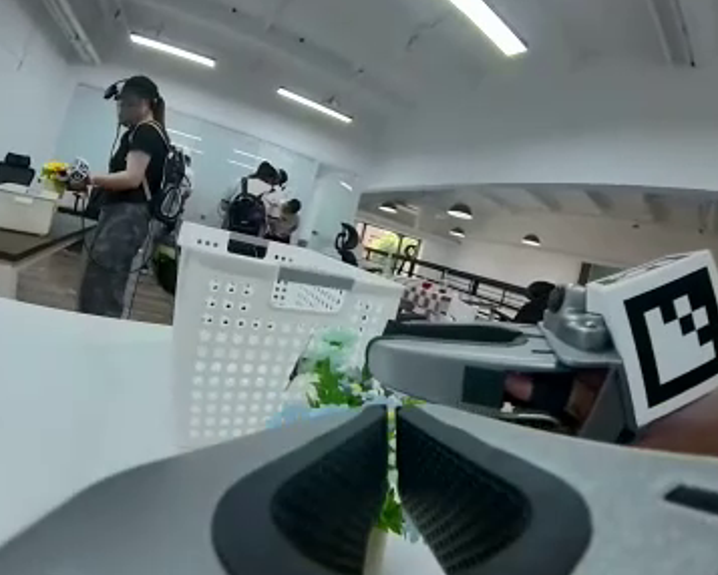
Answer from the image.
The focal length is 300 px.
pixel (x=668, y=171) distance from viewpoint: 1.732m.
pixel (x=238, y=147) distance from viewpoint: 4.833m.
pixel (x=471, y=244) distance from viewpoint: 5.640m.
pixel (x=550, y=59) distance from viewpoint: 2.454m.
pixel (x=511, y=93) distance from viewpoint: 3.102m.
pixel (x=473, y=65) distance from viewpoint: 3.209m.
